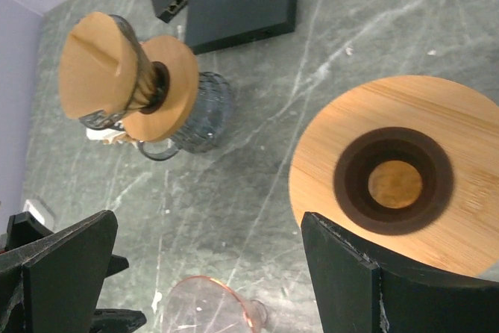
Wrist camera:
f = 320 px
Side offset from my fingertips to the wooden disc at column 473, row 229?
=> Just about 12.9 centimetres right.
